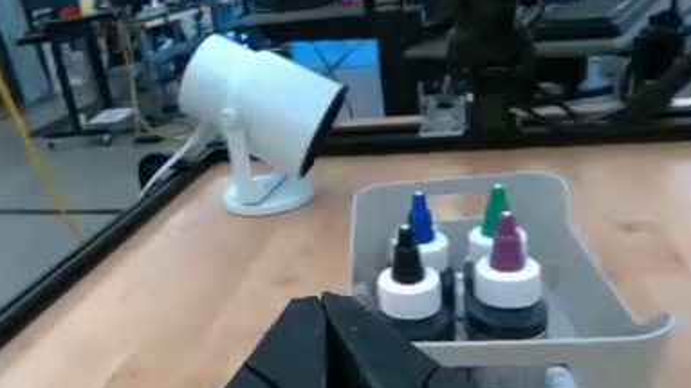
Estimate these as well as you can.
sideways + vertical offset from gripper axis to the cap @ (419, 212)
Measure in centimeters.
right: 7.0, down: 4.9
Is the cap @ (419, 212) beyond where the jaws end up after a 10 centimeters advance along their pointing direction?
yes
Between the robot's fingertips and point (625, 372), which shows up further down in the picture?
point (625, 372)
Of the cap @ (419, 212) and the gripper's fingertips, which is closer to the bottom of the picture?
the gripper's fingertips
